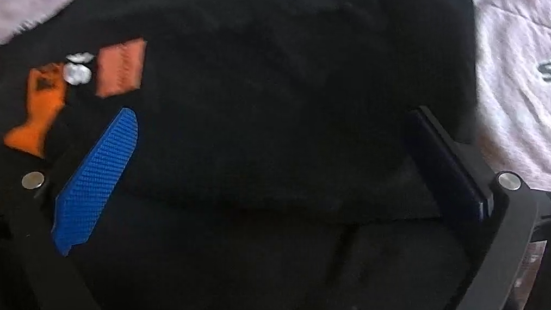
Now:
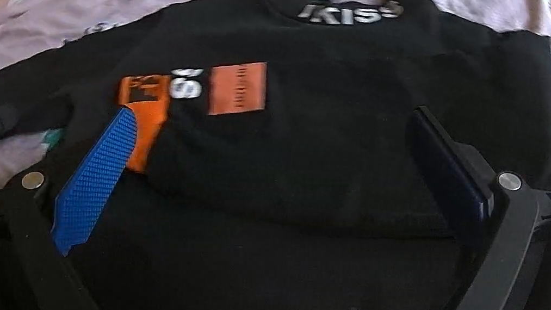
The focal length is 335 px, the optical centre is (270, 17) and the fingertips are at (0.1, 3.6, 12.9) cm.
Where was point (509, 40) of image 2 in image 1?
out of view
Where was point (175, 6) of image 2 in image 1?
out of view
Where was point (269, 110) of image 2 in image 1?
[148, 87]
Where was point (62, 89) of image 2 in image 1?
out of view
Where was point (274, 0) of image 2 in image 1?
out of view
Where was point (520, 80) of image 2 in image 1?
[428, 32]
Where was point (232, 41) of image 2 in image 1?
[123, 21]
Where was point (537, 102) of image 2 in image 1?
[447, 57]
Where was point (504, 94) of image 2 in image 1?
[403, 50]
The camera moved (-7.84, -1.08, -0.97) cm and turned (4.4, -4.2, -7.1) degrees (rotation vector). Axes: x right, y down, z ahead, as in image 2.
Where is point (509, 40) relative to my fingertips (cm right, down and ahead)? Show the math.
Match in image 1: out of view, so can't triangulate
Depth by eye ≈ 23.3 cm
Right of the camera ≈ 20.4 cm
Down from the camera ≈ 2.0 cm
From the fingertips = (right, down, depth) - fingertips = (20.4, 2.0, 23.3) - (0.1, 3.6, 12.9) = (20.3, -1.6, 10.4) cm
Would closing now pinch that exact spot? no
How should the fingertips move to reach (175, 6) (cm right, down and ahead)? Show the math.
Match in image 1: out of view, so can't triangulate
Depth by eye ≈ 35.0 cm
Right of the camera ≈ -10.3 cm
Down from the camera ≈ -1.2 cm
From the fingertips = (right, down, depth) - fingertips = (-10.3, -1.2, 35.0) - (0.1, 3.6, 12.9) = (-10.4, -4.8, 22.1) cm
Would closing now pinch that exact spot? no
